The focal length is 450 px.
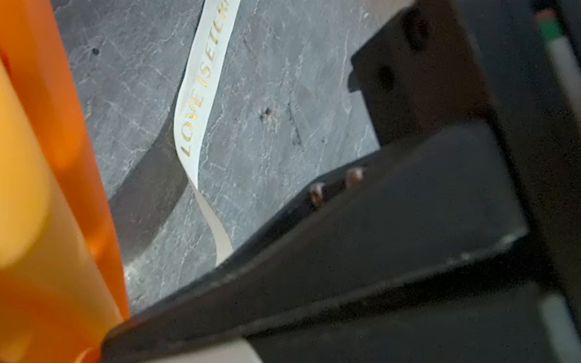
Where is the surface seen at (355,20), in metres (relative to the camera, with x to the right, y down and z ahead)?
(0.051, -0.129, 0.404)

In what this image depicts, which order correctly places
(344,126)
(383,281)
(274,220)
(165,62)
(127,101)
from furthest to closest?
(344,126), (165,62), (127,101), (274,220), (383,281)

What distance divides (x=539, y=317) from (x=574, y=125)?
3.1 cm

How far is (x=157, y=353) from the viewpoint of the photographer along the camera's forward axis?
80 millimetres

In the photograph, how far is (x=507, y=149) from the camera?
3.33 inches

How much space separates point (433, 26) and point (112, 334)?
8.2cm

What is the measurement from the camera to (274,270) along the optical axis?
3.21 inches

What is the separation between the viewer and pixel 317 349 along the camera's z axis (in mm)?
81

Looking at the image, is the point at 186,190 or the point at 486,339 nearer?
the point at 486,339

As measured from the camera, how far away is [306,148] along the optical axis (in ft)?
1.080

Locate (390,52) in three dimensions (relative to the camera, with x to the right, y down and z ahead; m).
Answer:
(0.021, -0.027, 0.109)

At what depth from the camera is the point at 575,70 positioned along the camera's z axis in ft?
0.300

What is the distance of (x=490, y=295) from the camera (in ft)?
0.275

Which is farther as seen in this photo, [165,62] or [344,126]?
[344,126]

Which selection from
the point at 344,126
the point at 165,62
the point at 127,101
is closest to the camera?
the point at 127,101

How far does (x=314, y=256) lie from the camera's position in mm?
82

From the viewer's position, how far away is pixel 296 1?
31.9 centimetres

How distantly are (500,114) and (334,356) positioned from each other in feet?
0.154

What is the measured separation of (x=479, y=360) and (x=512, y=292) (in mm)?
12

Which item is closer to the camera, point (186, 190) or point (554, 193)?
point (554, 193)

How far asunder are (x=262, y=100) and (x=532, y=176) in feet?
0.693

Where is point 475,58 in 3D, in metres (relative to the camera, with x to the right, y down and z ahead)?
(0.030, -0.020, 0.085)

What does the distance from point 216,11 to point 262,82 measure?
54 mm
